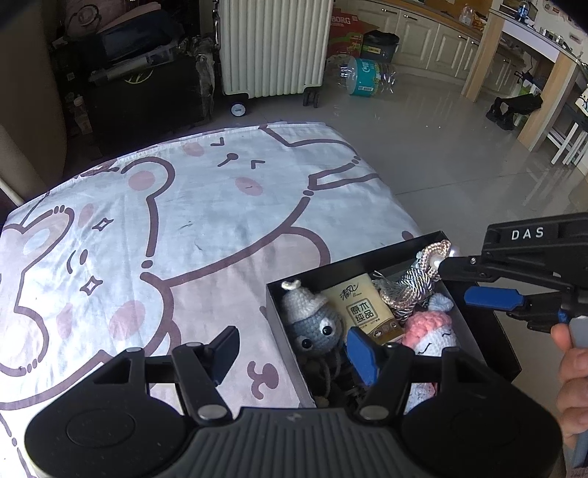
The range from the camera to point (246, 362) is 24.4 centimeters.
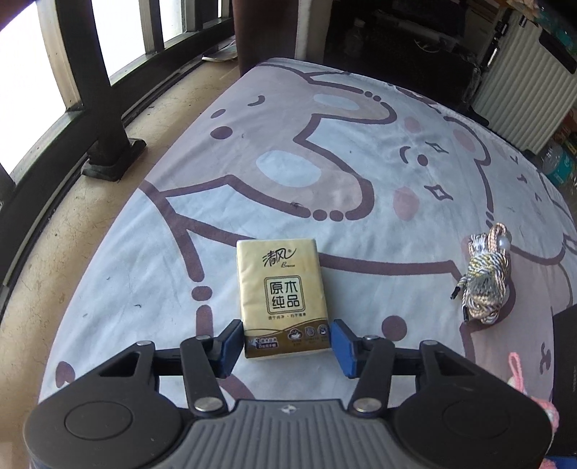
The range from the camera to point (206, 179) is 23.7 centimeters.
